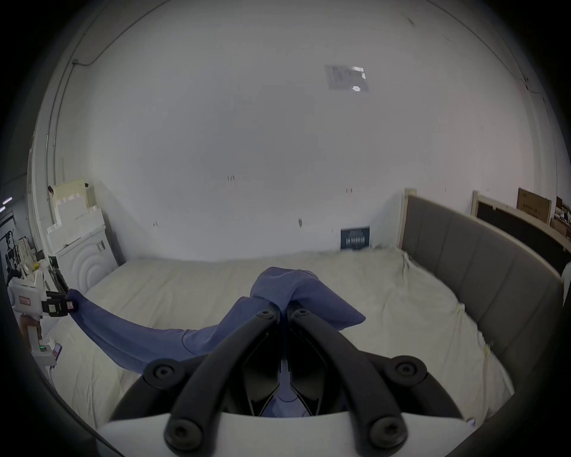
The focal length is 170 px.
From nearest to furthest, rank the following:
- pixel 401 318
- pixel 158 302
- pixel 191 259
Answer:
pixel 401 318
pixel 158 302
pixel 191 259

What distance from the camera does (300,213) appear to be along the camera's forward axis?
889 millimetres

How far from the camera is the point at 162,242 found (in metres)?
0.993

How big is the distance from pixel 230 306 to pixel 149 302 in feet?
1.420

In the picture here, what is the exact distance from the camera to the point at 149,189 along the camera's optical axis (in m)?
0.868

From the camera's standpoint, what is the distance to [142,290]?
653mm

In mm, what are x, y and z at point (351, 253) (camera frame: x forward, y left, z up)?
(830, -340, -129)

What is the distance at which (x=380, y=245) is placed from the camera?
86.2 cm

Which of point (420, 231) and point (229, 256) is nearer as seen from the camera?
point (420, 231)

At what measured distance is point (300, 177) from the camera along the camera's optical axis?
82.6 cm

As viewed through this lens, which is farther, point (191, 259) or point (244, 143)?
point (191, 259)

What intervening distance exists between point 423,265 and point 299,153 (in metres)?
0.796

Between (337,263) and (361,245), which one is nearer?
(337,263)

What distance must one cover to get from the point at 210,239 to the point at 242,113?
73.2 centimetres

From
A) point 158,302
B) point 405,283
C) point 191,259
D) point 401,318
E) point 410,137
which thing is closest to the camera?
point 401,318

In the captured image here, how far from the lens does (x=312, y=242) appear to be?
93.9 centimetres

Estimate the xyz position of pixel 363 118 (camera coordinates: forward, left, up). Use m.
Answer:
(0.695, -0.401, 0.573)

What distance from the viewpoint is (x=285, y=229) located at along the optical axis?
92.1cm

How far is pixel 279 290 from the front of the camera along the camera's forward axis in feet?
0.380

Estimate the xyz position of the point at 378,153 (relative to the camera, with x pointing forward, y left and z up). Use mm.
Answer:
(754, -492, 399)

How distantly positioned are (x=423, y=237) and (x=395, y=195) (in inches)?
12.61

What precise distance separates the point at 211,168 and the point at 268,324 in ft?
3.026

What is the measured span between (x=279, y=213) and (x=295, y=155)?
0.311 metres
